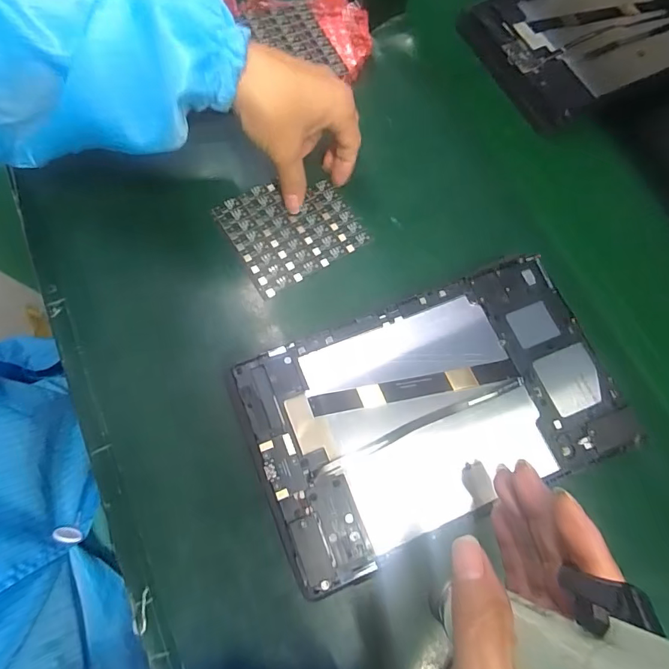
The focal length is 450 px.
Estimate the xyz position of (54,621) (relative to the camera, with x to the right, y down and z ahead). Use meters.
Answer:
(-0.187, 0.192, 0.299)

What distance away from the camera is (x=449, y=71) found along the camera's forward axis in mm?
424

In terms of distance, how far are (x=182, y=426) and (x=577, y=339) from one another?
285mm

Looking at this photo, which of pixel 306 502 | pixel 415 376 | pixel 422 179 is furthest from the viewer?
pixel 422 179

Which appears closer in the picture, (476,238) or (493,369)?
(493,369)

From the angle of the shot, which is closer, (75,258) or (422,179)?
(75,258)

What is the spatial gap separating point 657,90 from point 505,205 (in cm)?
20.1

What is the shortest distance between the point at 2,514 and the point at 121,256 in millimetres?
193

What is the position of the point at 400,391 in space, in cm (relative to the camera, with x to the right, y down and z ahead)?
(4.4, 3.8, 30.0)

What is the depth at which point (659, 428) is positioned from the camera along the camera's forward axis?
321 mm

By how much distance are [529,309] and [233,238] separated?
0.232 meters

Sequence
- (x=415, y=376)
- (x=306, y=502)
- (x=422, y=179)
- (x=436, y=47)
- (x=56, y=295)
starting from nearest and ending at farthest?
(x=306, y=502)
(x=415, y=376)
(x=56, y=295)
(x=422, y=179)
(x=436, y=47)

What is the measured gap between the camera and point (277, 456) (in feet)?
0.925

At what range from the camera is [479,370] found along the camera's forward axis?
1.005 ft

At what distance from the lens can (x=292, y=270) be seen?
0.353 meters

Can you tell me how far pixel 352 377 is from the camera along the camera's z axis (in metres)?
0.304

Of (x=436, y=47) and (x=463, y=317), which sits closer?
(x=463, y=317)

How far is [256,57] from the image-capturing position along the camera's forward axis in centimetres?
27.5

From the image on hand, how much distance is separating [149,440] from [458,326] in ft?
0.754

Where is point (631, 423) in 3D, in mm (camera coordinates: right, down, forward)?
(199, 60, 299)

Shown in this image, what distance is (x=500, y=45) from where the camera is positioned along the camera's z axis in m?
0.414

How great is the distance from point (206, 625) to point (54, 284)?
26.3 cm

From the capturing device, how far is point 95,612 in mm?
343
